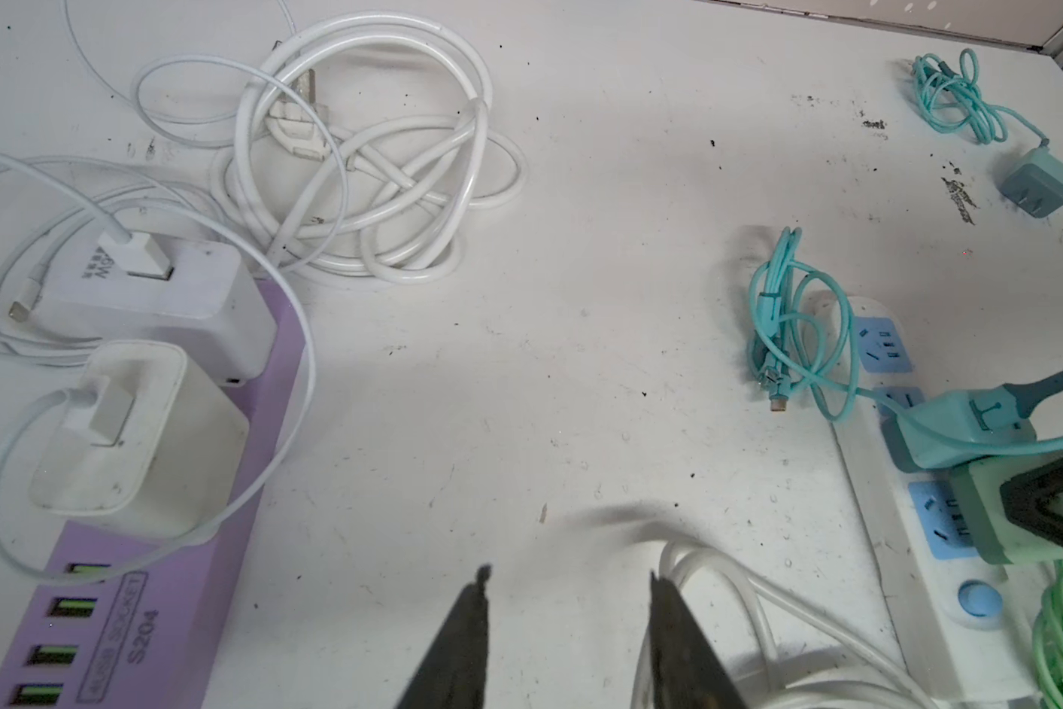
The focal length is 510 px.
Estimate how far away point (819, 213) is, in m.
0.382
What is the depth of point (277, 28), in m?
0.347
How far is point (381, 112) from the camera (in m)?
0.334
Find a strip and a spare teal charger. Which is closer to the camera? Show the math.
Strip: at (871, 491), depth ≈ 26.9 cm
Spare teal charger: at (1037, 186), depth ≈ 42.8 cm
Depths: 26.9 < 42.8
Answer: strip
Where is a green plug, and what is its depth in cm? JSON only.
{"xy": [988, 513], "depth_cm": 22.5}
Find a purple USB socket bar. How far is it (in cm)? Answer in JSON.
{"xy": [160, 622], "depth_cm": 16.7}
